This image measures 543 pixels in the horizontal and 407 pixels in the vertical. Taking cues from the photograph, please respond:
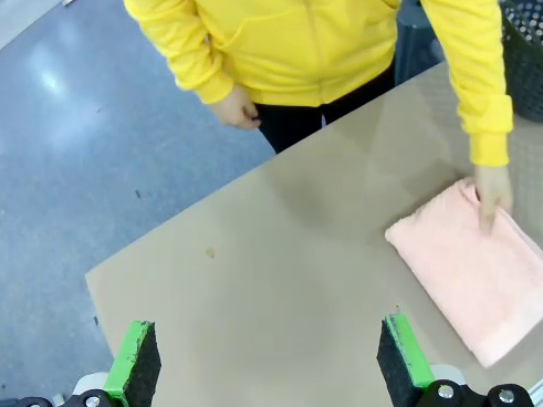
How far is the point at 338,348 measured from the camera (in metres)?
0.606

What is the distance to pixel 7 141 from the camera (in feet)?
7.059

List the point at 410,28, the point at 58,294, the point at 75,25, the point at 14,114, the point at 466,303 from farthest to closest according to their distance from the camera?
the point at 75,25 > the point at 14,114 > the point at 58,294 > the point at 410,28 > the point at 466,303

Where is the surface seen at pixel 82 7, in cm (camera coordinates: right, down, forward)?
(-138.4, -145.4, 248.3)

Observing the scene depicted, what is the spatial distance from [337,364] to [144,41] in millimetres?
2163

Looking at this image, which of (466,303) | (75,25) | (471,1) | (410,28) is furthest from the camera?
(75,25)

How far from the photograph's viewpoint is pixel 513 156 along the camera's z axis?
25.80 inches

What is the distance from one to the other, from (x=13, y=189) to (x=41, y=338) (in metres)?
0.899

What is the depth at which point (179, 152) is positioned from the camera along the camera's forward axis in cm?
182.7

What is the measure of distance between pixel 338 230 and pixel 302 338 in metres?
0.191

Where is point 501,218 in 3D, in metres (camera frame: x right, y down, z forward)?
(0.367, 0.021, 0.569)

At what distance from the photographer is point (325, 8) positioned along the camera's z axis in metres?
0.526

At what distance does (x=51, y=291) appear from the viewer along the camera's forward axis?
1.722 meters

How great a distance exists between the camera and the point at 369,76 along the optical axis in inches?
30.61

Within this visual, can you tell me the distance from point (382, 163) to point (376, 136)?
5.5 centimetres

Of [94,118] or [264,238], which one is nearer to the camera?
[264,238]

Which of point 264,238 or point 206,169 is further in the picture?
point 206,169

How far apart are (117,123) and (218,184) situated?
71.6 centimetres

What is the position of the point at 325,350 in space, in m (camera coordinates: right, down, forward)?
(0.087, 0.234, 0.610)

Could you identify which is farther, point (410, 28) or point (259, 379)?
point (410, 28)

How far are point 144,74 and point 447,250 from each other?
194.4cm

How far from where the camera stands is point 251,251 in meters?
0.691

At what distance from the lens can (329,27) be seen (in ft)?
1.850
